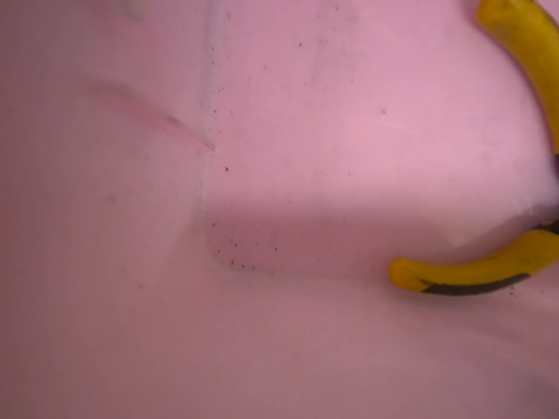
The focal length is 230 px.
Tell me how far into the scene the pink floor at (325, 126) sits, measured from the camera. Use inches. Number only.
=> 3.8
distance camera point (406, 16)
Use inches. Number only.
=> 3.6
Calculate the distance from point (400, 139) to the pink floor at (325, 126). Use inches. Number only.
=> 1.3
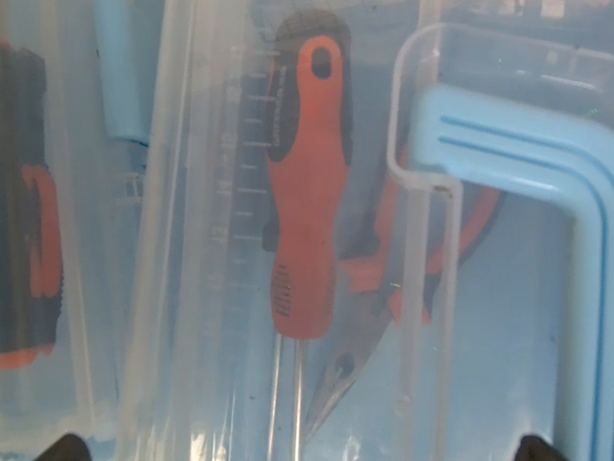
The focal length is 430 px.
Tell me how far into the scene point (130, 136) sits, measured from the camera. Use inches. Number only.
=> 5.9
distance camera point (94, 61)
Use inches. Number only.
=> 5.8
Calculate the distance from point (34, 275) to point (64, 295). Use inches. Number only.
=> 0.4
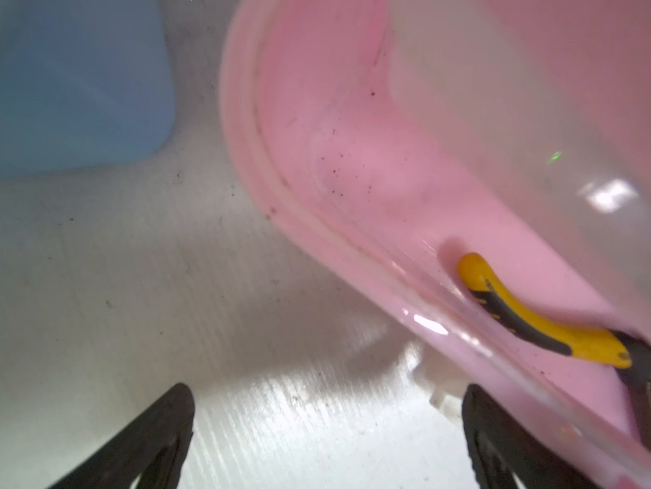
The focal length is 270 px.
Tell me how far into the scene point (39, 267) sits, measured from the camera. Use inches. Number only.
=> 4.1
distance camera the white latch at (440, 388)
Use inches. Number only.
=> 4.9
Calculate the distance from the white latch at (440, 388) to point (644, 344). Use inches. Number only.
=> 3.6
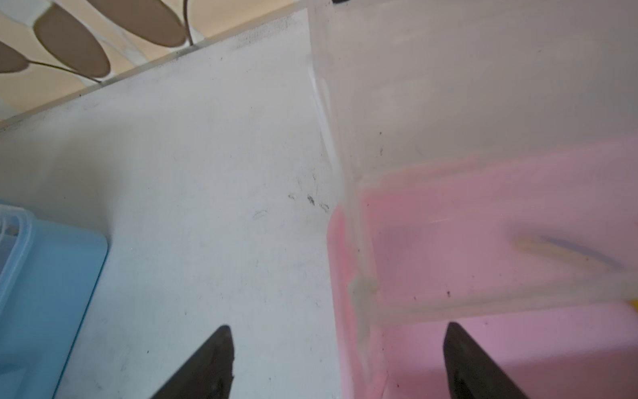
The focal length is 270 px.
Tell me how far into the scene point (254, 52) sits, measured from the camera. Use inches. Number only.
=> 12.1
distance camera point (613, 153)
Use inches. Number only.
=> 7.0
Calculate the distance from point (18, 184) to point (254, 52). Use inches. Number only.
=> 13.9
